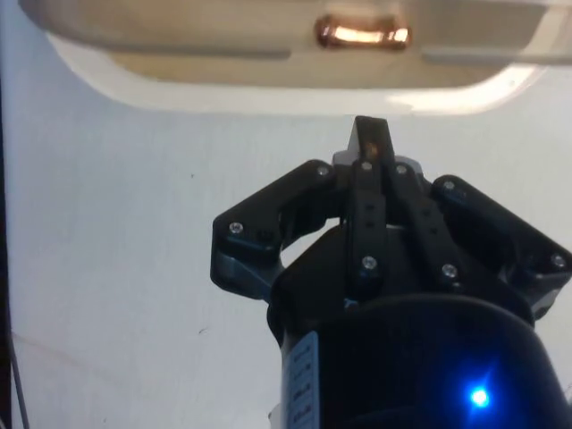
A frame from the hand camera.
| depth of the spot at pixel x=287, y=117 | 540 mm |
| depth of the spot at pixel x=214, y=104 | 375 mm |
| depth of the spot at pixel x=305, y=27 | 489 mm |
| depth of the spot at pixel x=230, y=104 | 376 mm |
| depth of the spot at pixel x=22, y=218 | 576 mm |
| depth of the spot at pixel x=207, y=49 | 491 mm |
